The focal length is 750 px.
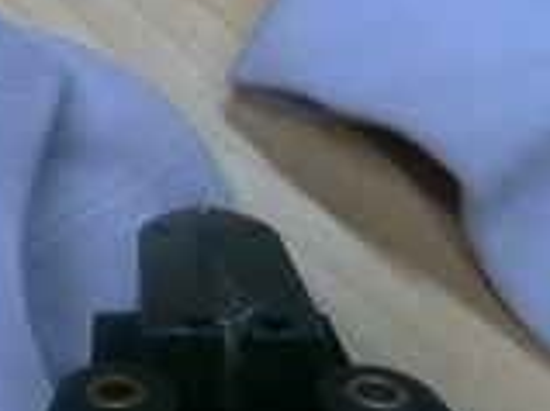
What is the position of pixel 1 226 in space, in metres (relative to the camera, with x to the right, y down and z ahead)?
(-0.033, 0.002, 0.087)

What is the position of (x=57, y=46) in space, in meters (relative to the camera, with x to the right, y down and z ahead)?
(-0.035, -0.026, 0.117)

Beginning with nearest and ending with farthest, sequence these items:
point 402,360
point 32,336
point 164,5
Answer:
1. point 32,336
2. point 402,360
3. point 164,5

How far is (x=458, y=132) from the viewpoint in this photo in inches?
4.47

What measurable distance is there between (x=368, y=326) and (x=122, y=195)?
0.04 meters

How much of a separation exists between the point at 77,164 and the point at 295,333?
1.57 inches

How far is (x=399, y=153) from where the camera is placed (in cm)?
13.2

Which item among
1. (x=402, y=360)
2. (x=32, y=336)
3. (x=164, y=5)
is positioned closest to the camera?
(x=32, y=336)

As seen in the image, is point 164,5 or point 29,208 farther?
point 164,5

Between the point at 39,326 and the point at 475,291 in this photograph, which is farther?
the point at 475,291

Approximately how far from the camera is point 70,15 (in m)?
0.13

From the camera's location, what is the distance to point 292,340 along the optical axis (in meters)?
0.07

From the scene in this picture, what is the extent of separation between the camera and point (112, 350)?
0.262 feet

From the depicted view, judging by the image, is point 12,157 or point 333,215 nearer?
point 12,157

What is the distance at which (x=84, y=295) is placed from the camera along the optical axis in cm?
9.2

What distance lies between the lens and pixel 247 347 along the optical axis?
7.4cm

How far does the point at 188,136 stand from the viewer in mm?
124

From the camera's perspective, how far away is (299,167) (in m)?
0.13

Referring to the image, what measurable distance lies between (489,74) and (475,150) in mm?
13

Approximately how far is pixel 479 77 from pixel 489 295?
33 millimetres

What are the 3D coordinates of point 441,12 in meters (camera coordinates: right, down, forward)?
(0.024, -0.029, 0.123)

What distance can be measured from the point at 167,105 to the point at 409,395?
7.1cm
